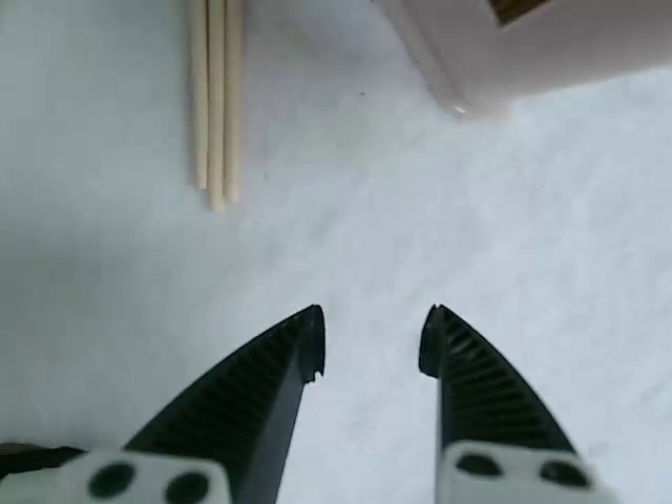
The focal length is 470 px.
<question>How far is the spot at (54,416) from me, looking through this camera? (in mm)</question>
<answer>181</answer>
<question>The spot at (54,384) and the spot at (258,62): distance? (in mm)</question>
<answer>142</answer>
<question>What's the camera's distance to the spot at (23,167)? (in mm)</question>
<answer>163</answer>
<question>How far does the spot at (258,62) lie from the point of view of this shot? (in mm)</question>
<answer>171</answer>
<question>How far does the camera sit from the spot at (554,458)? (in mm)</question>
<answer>77</answer>
